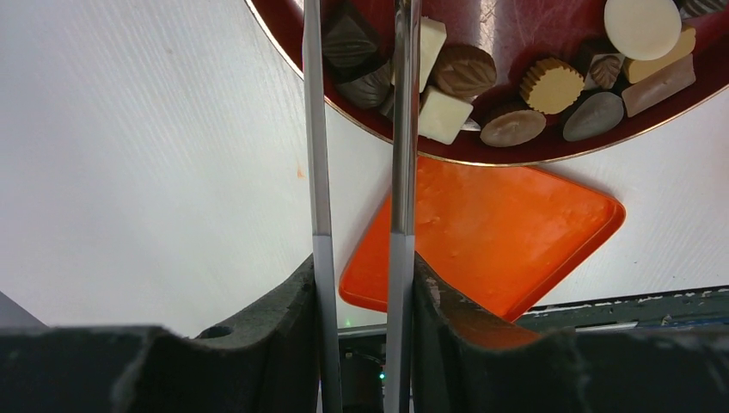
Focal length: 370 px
### If the gripper moved sideways into the white square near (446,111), which side of the gripper, left or right, would lead into the contact, as the camera sees it?
Right

### If this photo were flipped left-to-right, on which side would the dark red plate near (524,30) appear, left or right?
Left

### To slide the dark red plate near (524,30) away from the centre of the photo, which side of it should I push, left or right?
Left

